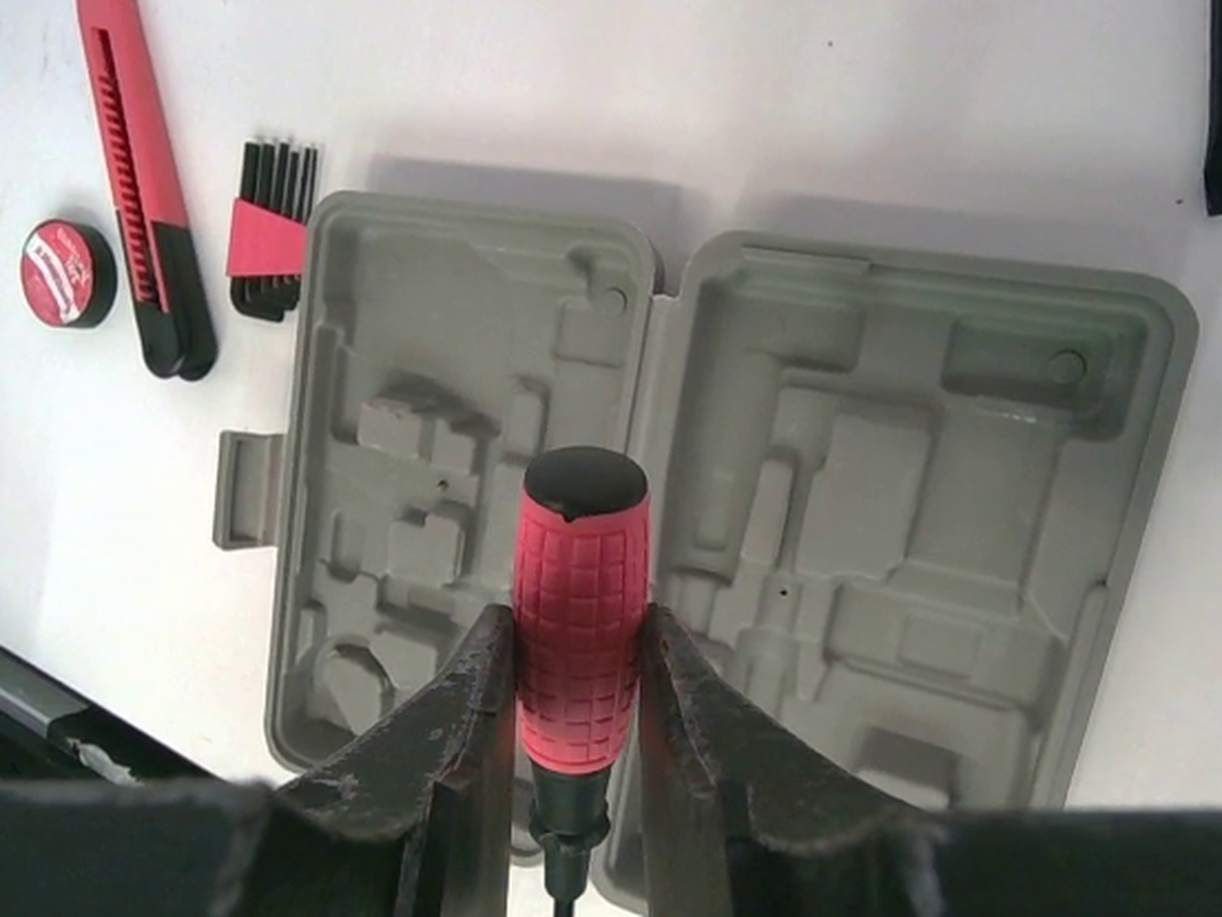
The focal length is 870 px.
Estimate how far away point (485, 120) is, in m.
0.277
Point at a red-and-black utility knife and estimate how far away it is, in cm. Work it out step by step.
Position in the image: (164, 273)
Edges: (113, 190), (176, 177)
Apparent span = sqrt((176 - 113)**2 + (190 - 177)**2) = 64 px
Real span ~ 2.4 cm
Distance from the camera = focal length * real span / apparent span = 870 * 2.4 / 64 = 32.6 cm
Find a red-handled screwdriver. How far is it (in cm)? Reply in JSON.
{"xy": [581, 539], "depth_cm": 12.5}
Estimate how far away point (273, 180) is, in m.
0.309
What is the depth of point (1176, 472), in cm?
21.5
